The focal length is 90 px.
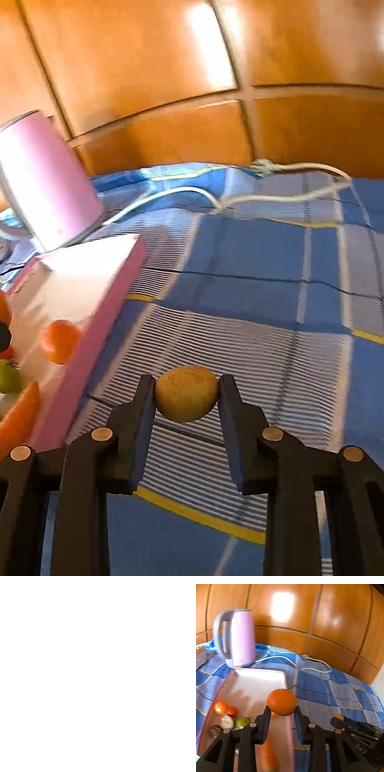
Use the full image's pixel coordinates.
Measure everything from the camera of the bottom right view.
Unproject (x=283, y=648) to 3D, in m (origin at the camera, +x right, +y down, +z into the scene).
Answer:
(-0.035, -0.171, 0.504)

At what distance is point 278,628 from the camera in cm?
44.4

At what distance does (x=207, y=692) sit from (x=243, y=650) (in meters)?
0.21

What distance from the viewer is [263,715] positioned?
88mm

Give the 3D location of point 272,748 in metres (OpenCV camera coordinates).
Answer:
(-0.027, 0.126, 0.118)

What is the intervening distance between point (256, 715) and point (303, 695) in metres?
0.16

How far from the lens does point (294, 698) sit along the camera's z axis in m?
0.11

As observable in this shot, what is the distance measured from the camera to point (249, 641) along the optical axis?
0.30m

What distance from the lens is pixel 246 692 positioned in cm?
23.6

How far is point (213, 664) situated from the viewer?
1.034ft

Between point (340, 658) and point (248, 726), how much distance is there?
618mm

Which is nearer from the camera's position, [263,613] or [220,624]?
[220,624]

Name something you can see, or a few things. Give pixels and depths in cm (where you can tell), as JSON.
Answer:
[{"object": "pink kettle", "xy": [236, 637], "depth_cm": 25.2}, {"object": "white cord", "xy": [292, 663]}, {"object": "orange-red tomato", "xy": [221, 707], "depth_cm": 14.9}, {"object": "pink tray", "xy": [256, 688], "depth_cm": 26.0}]

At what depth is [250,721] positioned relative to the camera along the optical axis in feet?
0.49

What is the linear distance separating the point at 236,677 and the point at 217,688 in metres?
0.08

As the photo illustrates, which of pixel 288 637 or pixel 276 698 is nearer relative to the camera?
pixel 276 698

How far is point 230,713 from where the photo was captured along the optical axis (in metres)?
0.15

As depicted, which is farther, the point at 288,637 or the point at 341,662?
the point at 341,662
